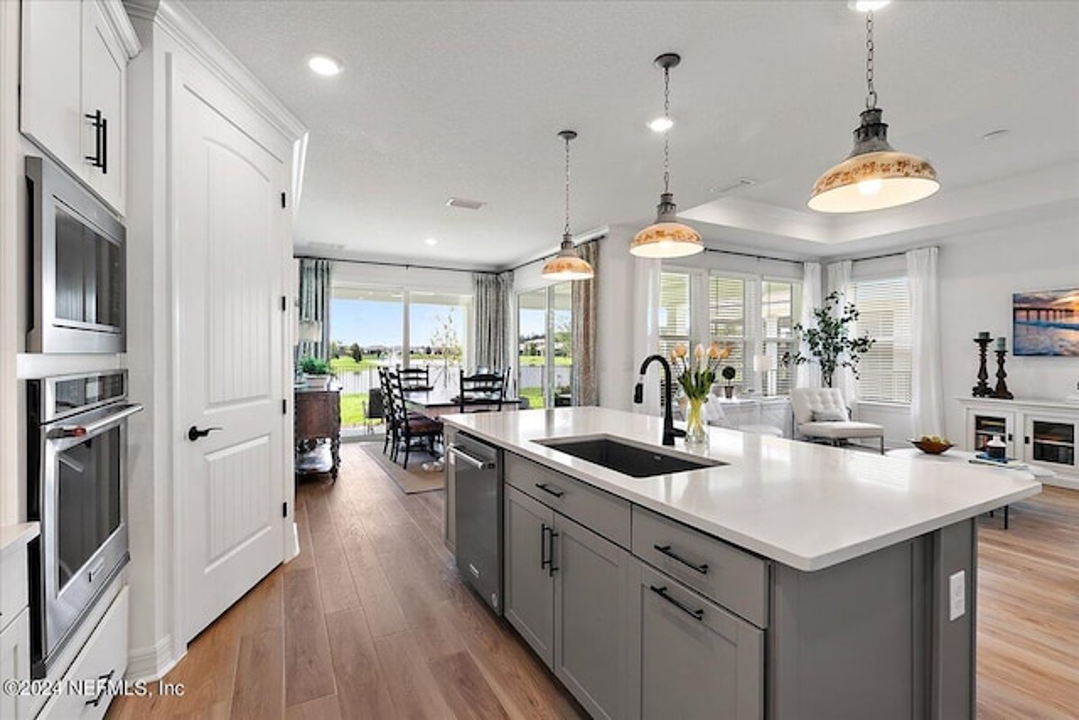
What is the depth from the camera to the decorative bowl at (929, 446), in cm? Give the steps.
Edge pixels: (911, 442), (952, 445)
Actual span across the line of sight ≈ 35.2 cm
Apparent span = √((952 − 911)² + (445 − 442)²) = 41 px
Focal length ≈ 520 px
Distance = focal length × actual span ÷ apparent span = 520 × 35.2 ÷ 41 = 446.4 cm
